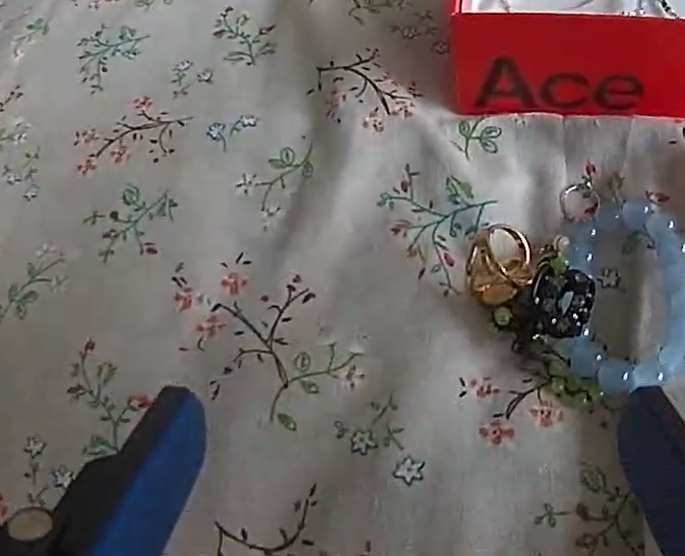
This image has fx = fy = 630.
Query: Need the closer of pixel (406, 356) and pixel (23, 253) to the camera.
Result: Pixel (406, 356), it seems.
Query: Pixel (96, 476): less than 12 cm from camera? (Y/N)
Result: Y
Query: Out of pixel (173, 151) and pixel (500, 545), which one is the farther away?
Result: It would be pixel (173, 151).
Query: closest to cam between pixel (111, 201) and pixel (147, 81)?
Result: Should be pixel (111, 201).
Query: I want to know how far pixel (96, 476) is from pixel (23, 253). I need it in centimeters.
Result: Looks like 20.9 cm.
